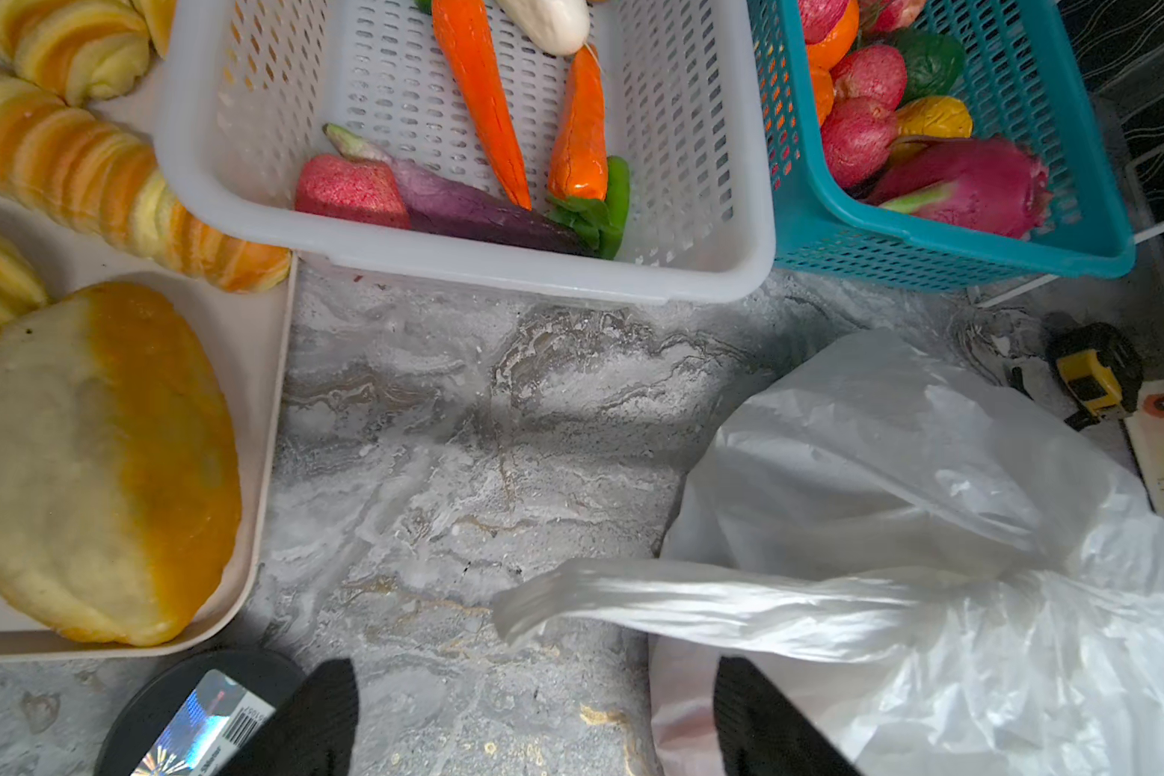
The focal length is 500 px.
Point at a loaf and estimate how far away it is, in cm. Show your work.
Pixel: (66, 162)
Edge pixels: (46, 214), (94, 115)
Size in the image = sqrt((94 - 46)^2 + (214 - 115)^2) = 110 px
Actual size: about 5.1 cm
Distance from the camera = focal length * actual size / size in the image = 500 * 5.1 / 110 = 23.2 cm
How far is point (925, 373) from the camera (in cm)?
26.4
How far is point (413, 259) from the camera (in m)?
0.194
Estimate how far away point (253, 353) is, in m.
0.262
